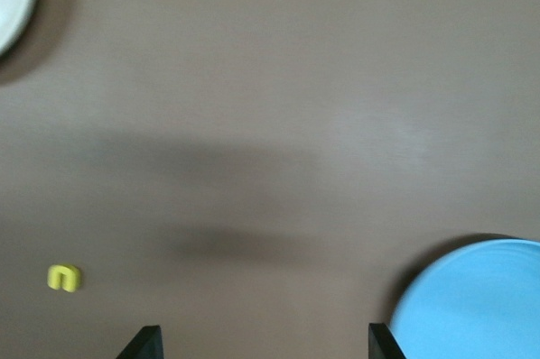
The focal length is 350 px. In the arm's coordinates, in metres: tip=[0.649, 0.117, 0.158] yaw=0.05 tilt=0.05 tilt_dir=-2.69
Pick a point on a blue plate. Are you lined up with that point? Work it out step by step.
Blue plate: at (490, 318)
Spot straight below the gripper: (284, 241)
Offset right in the picture ≈ 0.195 m
Offset up in the picture ≈ -0.075 m
Picture right, in the arm's axes = (cos(yaw), sin(yaw)) = (cos(0.05), sin(0.05)) = (0.999, 0.050)
Picture up, in the arm's axes = (-sin(yaw), cos(yaw)) = (-0.050, 0.999)
Move = offset right × picture right + offset up × picture up = 0.195 × (0.999, 0.050) + (-0.075) × (-0.050, 0.999) = (0.199, -0.065) m
New position = tip + move = (0.649, 0.117) + (0.199, -0.065) = (0.848, 0.052) m
Length of the move = √(0.199² + (-0.065)²) = 0.209 m
Lined up (within 0.02 m)? 0.209 ≥ 0.02, so no
